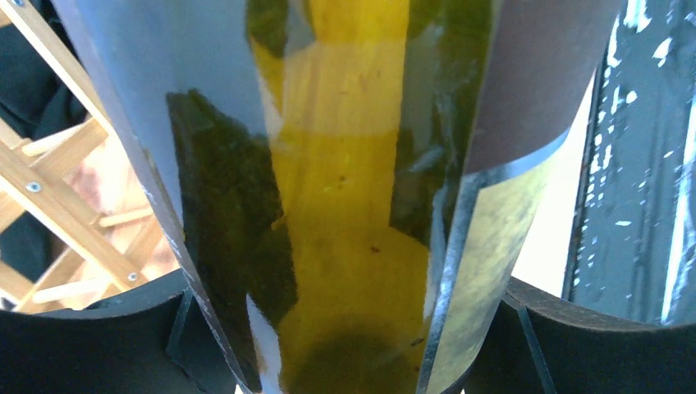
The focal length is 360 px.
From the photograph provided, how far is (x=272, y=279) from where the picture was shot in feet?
0.20

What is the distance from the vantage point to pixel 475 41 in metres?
0.04

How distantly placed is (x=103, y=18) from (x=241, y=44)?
0.02 metres

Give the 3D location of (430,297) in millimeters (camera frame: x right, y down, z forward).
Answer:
(14, 17, 63)

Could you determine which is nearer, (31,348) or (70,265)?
(31,348)

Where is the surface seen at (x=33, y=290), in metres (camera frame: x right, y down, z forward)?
(-0.309, 0.086, 0.337)

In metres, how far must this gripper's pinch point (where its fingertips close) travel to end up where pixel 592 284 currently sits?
0.24

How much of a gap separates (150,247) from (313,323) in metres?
0.35

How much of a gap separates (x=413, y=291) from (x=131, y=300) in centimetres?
6.2

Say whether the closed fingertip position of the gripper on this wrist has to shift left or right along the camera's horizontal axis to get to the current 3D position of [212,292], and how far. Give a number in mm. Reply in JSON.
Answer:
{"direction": "left", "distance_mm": 27}

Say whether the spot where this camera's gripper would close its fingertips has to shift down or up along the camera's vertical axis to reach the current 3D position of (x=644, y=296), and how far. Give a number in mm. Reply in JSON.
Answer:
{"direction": "down", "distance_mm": 57}

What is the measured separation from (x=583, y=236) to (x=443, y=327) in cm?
28.4

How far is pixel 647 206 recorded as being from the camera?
0.28m

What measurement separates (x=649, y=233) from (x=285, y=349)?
324 mm

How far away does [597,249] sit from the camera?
0.29 metres

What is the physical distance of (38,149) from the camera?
345 millimetres

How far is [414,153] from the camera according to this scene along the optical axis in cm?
5.0

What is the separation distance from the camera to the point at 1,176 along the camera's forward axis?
23.7 centimetres

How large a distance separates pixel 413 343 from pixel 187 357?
5.3 cm

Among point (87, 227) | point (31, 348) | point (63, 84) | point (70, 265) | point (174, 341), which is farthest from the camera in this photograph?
point (63, 84)

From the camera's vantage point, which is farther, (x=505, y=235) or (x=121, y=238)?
(x=121, y=238)

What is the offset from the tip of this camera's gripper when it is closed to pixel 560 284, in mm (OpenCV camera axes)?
(174, 52, 146)

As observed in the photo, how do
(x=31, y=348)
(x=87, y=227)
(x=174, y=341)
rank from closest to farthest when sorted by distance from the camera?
(x=31, y=348) → (x=174, y=341) → (x=87, y=227)

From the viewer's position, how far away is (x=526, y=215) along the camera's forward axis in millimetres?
64

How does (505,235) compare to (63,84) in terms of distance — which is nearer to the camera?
(505,235)

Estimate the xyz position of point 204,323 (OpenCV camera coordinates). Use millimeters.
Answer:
(-38, 31, 89)

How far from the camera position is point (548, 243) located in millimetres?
300
